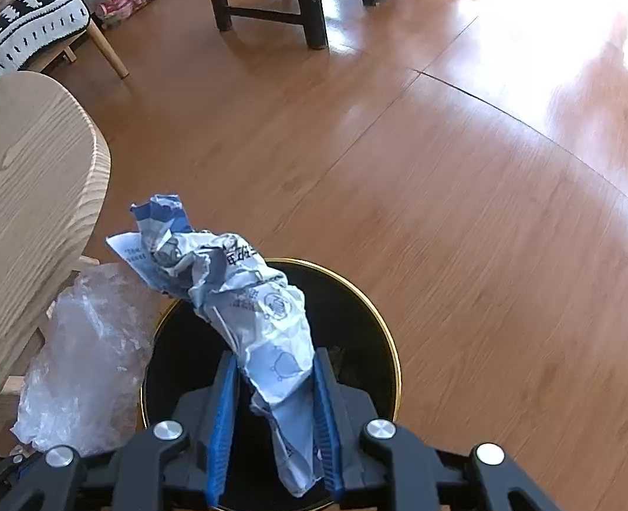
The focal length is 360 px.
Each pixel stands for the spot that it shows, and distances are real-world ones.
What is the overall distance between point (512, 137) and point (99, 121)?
114.0cm

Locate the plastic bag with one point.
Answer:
(85, 359)

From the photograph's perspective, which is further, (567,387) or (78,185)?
(567,387)

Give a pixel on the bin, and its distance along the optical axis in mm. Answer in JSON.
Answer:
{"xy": [361, 350], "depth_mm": 339}

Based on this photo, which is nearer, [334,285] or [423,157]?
[334,285]

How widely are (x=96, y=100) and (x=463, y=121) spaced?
1135 millimetres

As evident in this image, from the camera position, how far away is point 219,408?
8.2cm

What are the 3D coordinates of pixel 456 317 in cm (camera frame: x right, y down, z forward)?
(22.8, 9.5, 53.8)

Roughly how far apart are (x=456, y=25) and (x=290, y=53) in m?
0.52

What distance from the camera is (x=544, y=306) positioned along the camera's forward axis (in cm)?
51.6

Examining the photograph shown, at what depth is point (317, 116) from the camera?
0.76m

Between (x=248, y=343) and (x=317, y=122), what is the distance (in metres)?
0.72

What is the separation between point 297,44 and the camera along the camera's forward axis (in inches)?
35.70

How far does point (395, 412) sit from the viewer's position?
269 mm

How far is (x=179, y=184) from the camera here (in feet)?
2.45

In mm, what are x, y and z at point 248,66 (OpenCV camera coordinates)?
(-169, -531, 897)

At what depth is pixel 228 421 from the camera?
0.08m

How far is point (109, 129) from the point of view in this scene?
89.9cm

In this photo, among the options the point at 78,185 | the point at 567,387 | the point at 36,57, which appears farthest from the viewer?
the point at 36,57

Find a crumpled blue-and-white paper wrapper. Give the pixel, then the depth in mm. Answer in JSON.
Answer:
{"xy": [249, 301], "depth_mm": 114}
